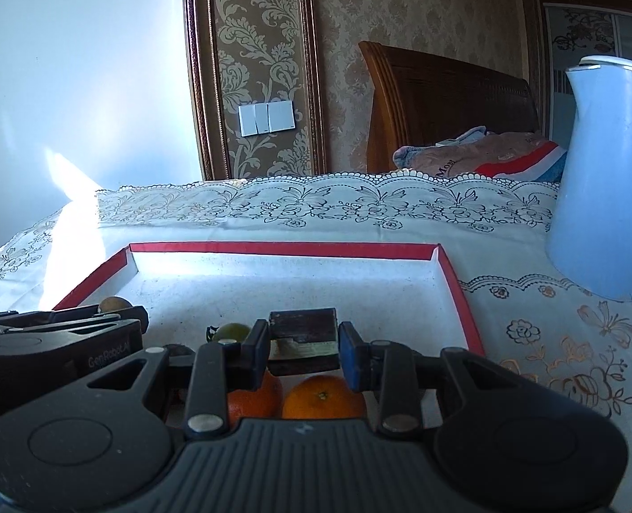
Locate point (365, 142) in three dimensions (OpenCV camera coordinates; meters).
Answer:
(0.188, -0.424, 1.185)

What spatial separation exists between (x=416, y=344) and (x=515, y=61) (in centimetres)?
252.9

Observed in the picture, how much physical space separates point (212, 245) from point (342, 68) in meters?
0.981

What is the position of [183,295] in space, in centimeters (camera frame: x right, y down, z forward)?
(-12.0, 3.6, 28.5)

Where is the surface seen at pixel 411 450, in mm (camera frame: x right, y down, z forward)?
(17, 34, 50)

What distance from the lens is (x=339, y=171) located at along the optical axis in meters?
1.164

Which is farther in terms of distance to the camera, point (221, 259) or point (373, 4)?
point (373, 4)

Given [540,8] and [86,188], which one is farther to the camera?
[540,8]

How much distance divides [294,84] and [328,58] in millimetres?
198

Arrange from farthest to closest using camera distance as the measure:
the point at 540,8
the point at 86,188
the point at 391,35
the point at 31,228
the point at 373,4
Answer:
1. the point at 540,8
2. the point at 391,35
3. the point at 373,4
4. the point at 86,188
5. the point at 31,228

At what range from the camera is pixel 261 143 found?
0.910 m

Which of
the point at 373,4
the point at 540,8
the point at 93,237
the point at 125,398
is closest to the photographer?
the point at 125,398

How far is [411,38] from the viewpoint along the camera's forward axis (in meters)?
1.156

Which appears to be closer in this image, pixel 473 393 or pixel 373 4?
pixel 473 393

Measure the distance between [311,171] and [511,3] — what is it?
216.9 centimetres

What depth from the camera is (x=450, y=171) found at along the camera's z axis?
0.937 m

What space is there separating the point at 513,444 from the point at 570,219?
31.8cm

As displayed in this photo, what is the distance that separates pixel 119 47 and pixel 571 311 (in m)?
1.019

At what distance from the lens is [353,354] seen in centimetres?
10.2

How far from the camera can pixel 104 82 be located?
0.644m

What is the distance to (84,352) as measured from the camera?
93 millimetres

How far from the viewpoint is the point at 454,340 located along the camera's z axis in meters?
0.211

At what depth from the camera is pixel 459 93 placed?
1306 mm
